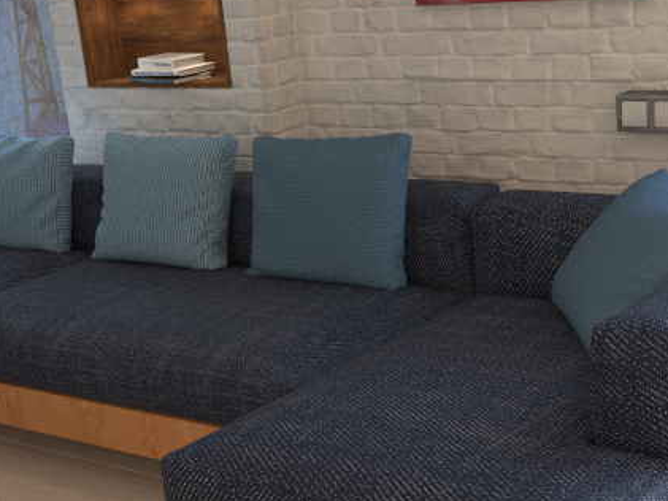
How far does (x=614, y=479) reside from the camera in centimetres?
248

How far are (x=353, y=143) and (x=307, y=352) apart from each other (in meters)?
0.72

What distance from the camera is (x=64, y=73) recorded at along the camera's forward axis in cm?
500

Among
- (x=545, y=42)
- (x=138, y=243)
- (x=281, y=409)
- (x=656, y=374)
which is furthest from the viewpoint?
(x=138, y=243)

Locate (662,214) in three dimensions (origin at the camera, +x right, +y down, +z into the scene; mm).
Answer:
(733, -77, 3097)

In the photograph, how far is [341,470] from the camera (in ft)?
8.71

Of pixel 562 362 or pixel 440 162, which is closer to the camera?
pixel 562 362

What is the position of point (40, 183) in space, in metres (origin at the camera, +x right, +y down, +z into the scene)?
(-0.97, -0.22, 4.62)

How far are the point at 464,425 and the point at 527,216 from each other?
101cm

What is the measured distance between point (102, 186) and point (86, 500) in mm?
1339

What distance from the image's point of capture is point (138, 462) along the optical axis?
152 inches

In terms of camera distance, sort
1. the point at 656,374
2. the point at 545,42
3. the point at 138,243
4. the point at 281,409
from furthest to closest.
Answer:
the point at 138,243 → the point at 545,42 → the point at 281,409 → the point at 656,374

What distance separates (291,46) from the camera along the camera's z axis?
14.8 ft

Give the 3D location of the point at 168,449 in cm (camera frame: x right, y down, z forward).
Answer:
(-42, 51, 354)

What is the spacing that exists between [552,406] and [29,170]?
2.41 m

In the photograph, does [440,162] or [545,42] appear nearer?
[545,42]

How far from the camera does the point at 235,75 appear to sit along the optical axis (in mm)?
4494

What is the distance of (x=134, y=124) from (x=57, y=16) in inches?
18.9

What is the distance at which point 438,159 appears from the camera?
4303 millimetres

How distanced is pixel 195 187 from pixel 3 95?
1.82 m

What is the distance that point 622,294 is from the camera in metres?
3.01

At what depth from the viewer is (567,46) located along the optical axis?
3933mm
